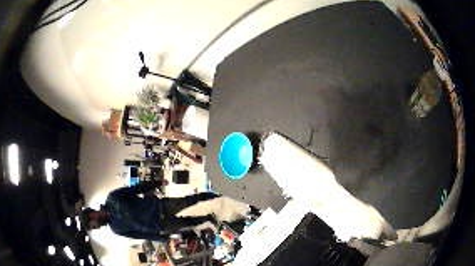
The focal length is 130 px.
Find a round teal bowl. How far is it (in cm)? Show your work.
Position in the image: (236, 153)
Edges: (219, 150), (251, 160)
Size in pixels = √((251 − 219)² + (160 − 150)²) = 34 px
Actual size ≈ 14.4 cm
Distance = focal length × actual size / size in pixels = 130 × 14.4 / 34 = 55.1 cm
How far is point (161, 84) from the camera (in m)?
1.19
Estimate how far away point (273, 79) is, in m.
0.50
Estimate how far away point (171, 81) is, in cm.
114.1
